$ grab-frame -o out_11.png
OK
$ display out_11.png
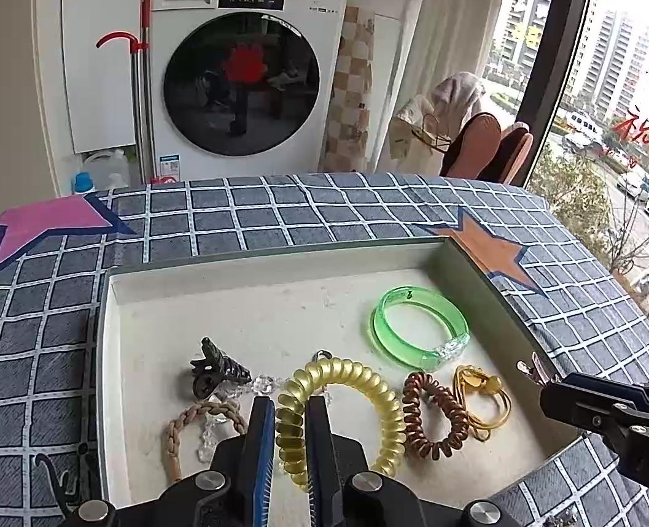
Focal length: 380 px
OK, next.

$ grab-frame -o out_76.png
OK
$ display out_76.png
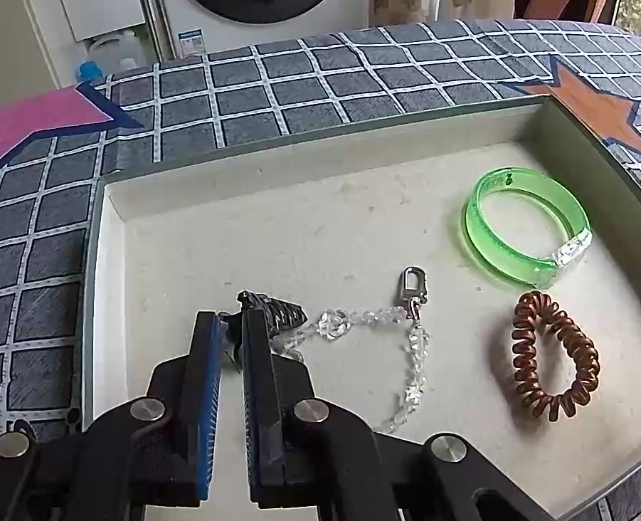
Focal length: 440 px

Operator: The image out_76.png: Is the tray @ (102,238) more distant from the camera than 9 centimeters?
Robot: Yes
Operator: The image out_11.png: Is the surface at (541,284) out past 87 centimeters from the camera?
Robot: No
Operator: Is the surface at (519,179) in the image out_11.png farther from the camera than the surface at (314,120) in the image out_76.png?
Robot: Yes
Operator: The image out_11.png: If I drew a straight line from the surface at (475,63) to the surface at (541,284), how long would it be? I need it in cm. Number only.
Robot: 92.8
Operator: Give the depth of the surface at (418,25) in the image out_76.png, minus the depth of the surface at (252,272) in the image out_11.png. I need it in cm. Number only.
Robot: 10.1
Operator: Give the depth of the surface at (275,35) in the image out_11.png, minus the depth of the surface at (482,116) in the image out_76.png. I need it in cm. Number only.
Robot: 76.1
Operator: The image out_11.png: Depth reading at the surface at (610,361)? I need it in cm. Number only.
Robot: 30.2
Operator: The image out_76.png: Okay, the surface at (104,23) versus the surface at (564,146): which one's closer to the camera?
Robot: surface at (564,146)
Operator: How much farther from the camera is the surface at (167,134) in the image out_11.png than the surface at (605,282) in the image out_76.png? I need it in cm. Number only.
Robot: 88.5
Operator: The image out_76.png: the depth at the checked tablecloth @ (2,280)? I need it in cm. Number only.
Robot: 20.7
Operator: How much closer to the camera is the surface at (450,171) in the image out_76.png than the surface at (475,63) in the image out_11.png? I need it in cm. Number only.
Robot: 74.7
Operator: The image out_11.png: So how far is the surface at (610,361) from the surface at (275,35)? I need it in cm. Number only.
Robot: 115.1
